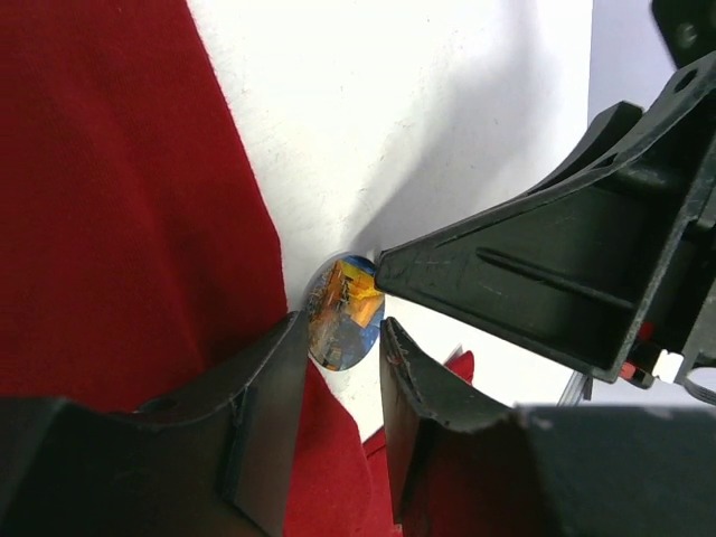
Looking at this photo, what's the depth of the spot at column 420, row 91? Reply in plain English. The spot at column 420, row 91 sits about 175 mm away.
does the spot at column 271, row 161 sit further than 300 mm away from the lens no
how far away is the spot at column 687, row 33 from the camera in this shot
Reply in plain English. Approximately 171 mm.
